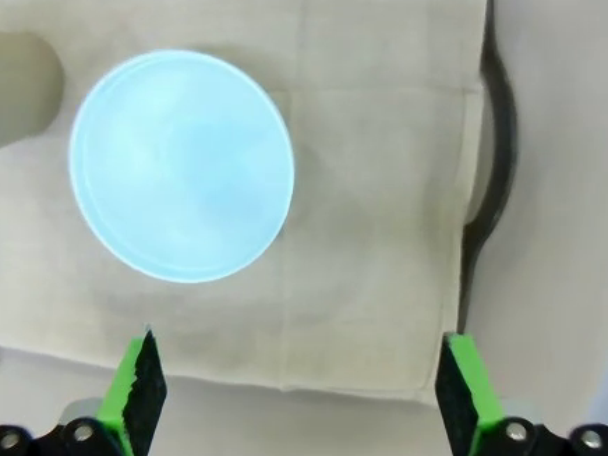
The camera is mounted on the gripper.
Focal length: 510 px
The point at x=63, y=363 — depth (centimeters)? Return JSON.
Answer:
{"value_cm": 35}
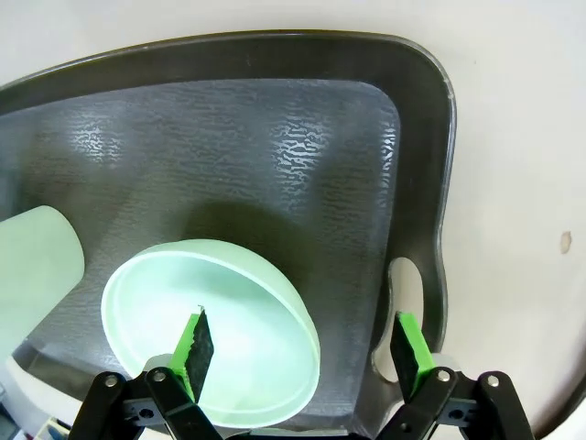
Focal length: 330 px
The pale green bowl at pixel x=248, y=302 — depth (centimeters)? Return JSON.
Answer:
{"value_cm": 19}
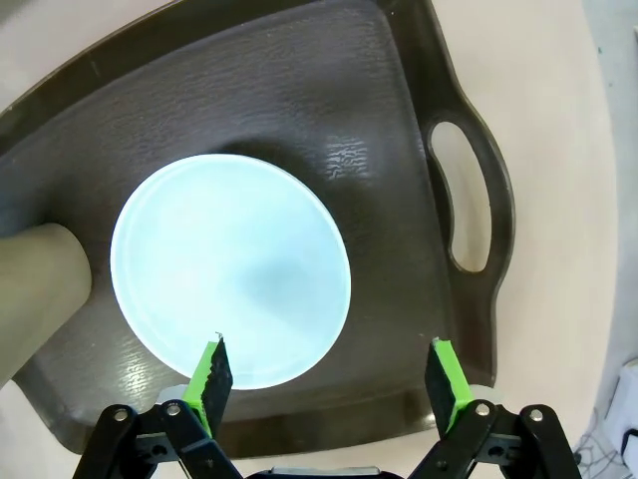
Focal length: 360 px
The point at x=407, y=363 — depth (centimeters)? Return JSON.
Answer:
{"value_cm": 23}
